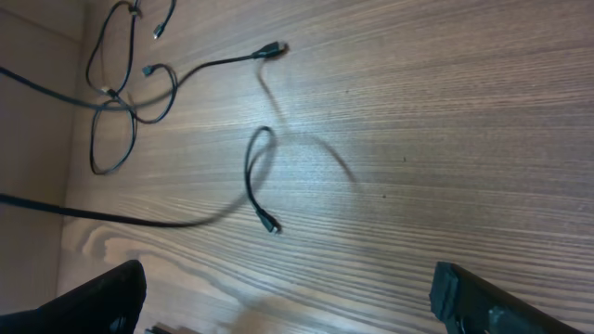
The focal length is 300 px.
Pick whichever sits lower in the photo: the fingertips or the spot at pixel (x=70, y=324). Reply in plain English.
The spot at pixel (x=70, y=324) is lower in the photo.
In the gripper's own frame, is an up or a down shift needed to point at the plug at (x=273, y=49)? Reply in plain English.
To aim directly at the plug at (x=273, y=49), the end effector must shift, in its own frame, up.
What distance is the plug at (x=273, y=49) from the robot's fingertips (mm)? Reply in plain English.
The distance separating the plug at (x=273, y=49) from the fingertips is 413 millimeters.
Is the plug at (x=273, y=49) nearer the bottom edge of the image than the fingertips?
No.
